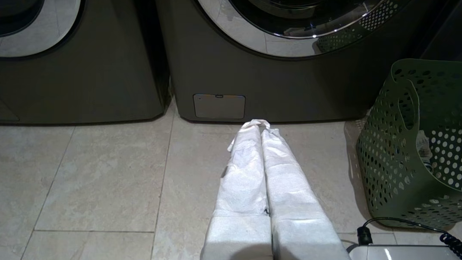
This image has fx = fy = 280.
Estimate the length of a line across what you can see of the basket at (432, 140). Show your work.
Actual size ≈ 43.1 cm
Endpoints: (432, 60), (432, 227)
Size in the image = 227 - 60 = 167 px
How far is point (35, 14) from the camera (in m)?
0.616
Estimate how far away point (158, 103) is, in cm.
91.1
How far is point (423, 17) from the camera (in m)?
0.672
